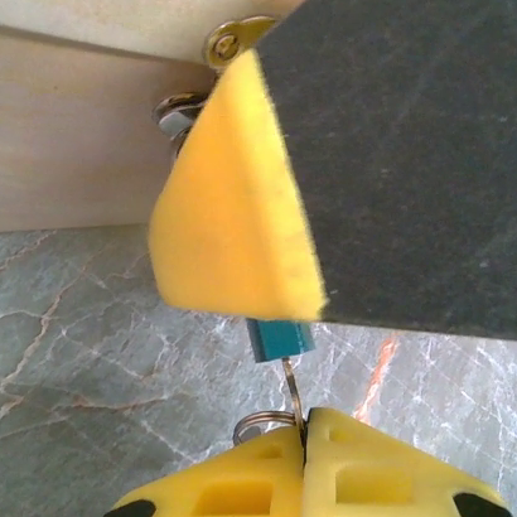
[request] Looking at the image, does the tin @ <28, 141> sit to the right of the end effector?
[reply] no
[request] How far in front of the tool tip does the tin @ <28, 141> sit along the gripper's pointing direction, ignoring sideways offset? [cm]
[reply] 2.2
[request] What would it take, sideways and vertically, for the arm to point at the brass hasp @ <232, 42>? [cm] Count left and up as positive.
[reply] [1.2, 6.8]
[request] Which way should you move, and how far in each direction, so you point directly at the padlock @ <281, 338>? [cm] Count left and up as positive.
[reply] [0.4, 2.3]
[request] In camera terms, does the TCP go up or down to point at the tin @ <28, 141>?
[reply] up
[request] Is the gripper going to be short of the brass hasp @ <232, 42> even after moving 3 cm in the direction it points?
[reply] no
